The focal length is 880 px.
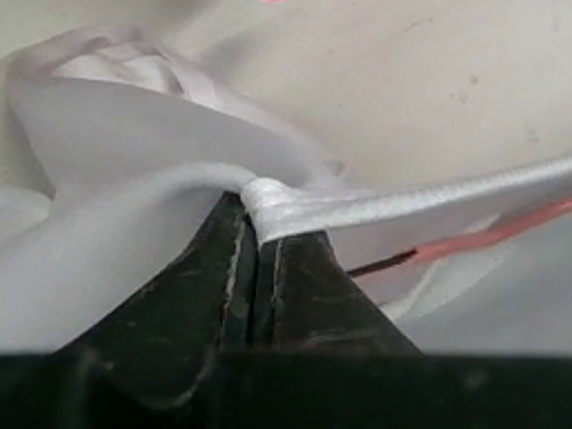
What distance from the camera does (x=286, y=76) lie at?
51.9cm

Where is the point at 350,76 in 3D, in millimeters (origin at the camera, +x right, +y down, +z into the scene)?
(40, -85, 532)

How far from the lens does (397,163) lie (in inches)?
21.02

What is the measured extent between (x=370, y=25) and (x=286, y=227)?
1.446ft

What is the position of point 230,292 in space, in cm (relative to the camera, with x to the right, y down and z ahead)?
(-0.6, 0.8, 9.9)

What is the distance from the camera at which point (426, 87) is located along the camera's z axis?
1.794ft

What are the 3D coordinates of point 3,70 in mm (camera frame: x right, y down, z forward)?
(-153, -79, 470)

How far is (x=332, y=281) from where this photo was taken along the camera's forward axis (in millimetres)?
101

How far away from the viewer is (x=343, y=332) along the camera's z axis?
86mm

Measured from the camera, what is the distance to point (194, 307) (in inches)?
3.69

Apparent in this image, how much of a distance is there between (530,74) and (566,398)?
0.568 meters

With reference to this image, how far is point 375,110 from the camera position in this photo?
53.4 cm

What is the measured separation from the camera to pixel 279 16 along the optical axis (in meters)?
0.523

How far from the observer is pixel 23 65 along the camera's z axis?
46.0 cm
